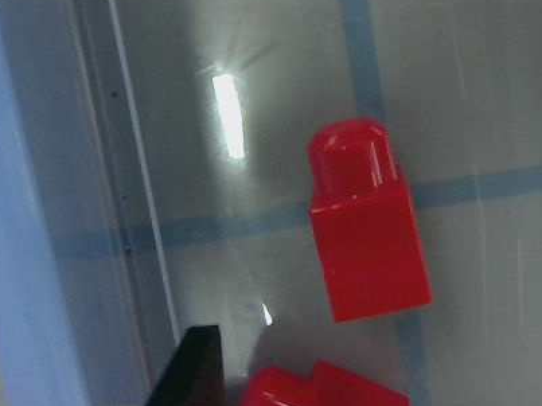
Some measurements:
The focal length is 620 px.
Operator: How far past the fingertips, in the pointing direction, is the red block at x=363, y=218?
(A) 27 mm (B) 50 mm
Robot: A
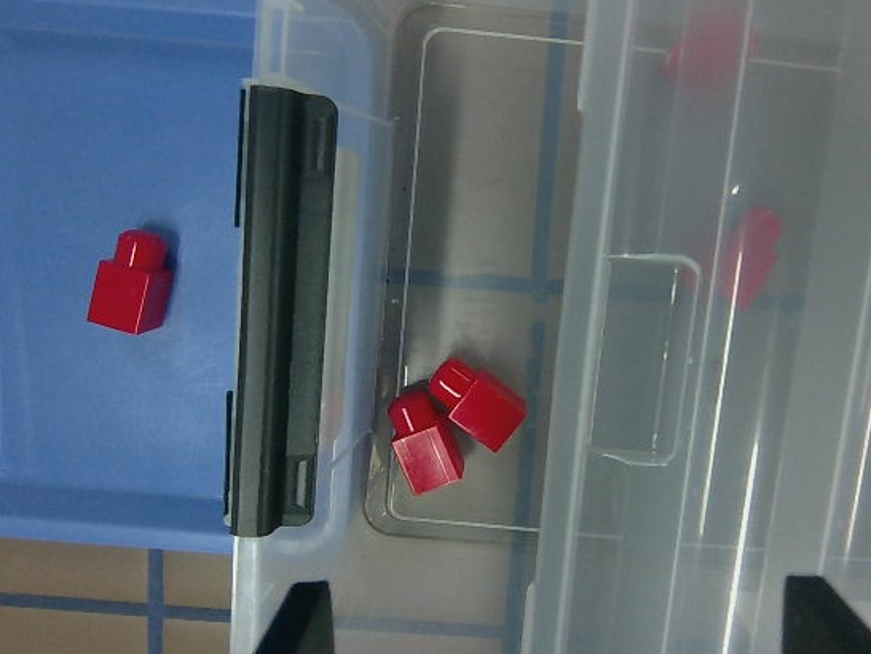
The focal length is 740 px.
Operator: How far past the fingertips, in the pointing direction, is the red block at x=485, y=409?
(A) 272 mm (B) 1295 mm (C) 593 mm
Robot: A
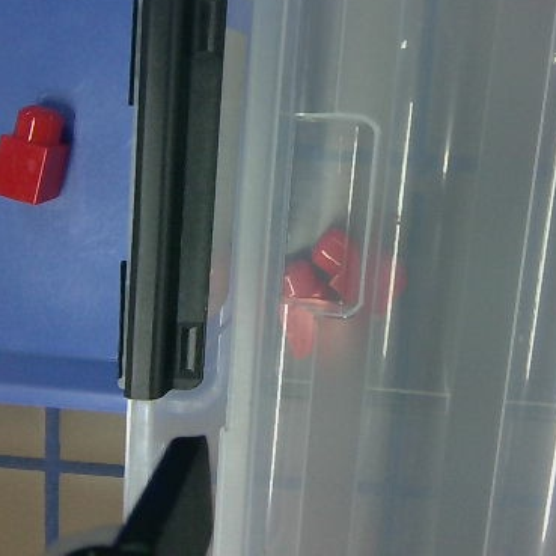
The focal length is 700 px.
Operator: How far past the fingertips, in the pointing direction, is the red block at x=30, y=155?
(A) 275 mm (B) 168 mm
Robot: A
